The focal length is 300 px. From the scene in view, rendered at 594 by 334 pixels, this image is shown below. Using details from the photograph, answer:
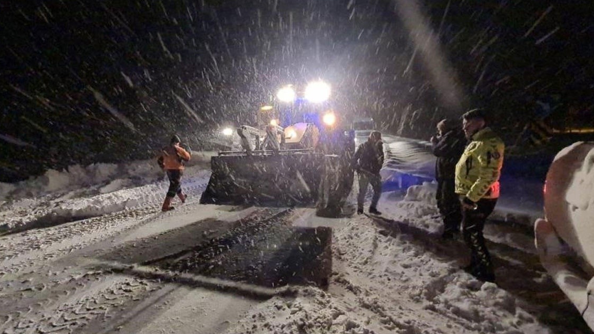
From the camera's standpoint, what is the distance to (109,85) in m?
19.2

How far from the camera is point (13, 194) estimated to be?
953 centimetres

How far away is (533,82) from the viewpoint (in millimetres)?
16849

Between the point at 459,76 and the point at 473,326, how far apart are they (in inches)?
975

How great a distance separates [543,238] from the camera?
9.53ft

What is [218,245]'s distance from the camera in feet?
15.3

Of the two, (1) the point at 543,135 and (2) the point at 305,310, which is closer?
(2) the point at 305,310

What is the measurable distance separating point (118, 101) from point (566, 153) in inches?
896

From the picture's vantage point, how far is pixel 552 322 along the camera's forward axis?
268 centimetres

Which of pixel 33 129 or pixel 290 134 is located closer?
pixel 290 134

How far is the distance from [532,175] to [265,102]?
29.4 ft

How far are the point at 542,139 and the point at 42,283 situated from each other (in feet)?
57.5

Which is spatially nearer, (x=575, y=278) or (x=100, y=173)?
(x=575, y=278)

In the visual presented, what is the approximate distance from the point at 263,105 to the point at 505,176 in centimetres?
854

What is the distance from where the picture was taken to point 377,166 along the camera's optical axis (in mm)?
6459

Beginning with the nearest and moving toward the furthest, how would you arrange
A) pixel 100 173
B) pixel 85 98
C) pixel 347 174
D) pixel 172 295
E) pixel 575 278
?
pixel 575 278, pixel 172 295, pixel 347 174, pixel 100 173, pixel 85 98

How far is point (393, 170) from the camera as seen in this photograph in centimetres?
1139

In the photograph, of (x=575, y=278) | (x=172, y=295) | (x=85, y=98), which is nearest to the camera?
(x=575, y=278)

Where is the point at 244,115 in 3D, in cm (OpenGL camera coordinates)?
(-338, 331, -1888)

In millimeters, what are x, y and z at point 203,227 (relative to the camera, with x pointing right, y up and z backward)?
(-1786, -1153, -5653)

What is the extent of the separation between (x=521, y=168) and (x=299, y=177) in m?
7.86

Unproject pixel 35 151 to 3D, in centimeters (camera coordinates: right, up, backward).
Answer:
(-1107, 67, -1249)

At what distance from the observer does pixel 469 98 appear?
21.9 metres
